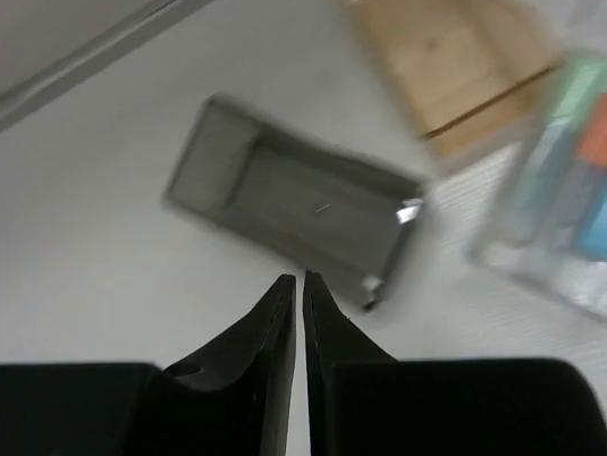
Checking: how far is point (118, 303) from my camera right now (meters)?
Answer:
0.387 m
Identify the one closer to the camera: point (219, 167) or point (492, 35).
Answer:
point (492, 35)
What's the z-distance of point (103, 77) from the camera (meters)?
Answer:
0.424 m
